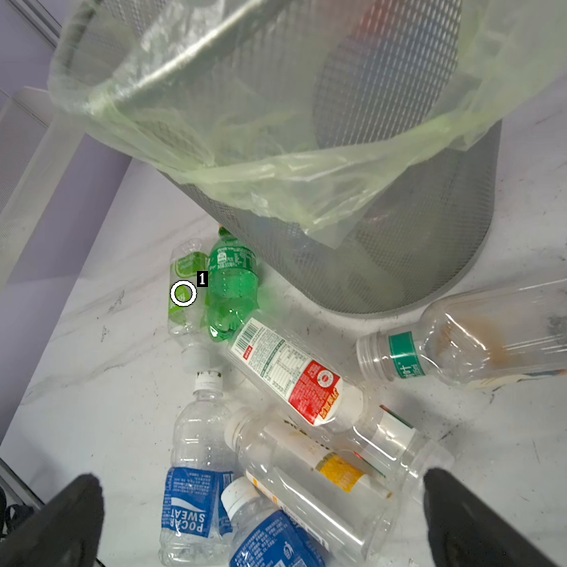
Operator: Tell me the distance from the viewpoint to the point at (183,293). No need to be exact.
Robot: Approximately 42 centimetres
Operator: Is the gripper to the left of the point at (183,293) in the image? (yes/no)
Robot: No
